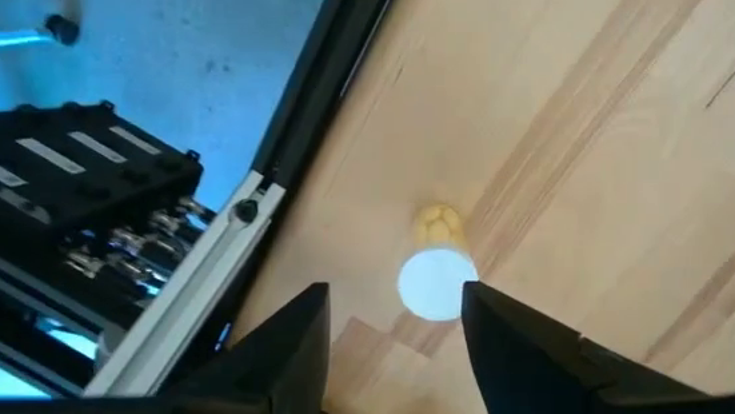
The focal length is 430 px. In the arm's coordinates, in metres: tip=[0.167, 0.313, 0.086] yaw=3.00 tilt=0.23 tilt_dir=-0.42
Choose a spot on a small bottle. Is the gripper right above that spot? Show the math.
Small bottle: at (436, 278)
Going straight down, the gripper lands at: (414, 257)
Gap right in the image ≈ 0.008 m
Gap up in the image ≈ -0.006 m
Image right, in the arm's axes = (cos(yaw), sin(yaw)) = (cos(3.00), sin(3.00)) = (-0.990, 0.141)
Image up, in the arm's axes = (-sin(yaw), cos(yaw)) = (-0.141, -0.990)
Move = gap right × image right + gap up × image up = 0.008 × (-0.990, 0.141) + (-0.006) × (-0.141, -0.990) = (-0.007, 0.007) m
Goal = tip + move = (0.167, 0.313) + (-0.007, 0.007) = (0.160, 0.320) m
Distance to move = √((-0.007)² + 0.007²) = 0.010 m
Lined up (within 0.02 m)? 0.010 < 0.02, so yes
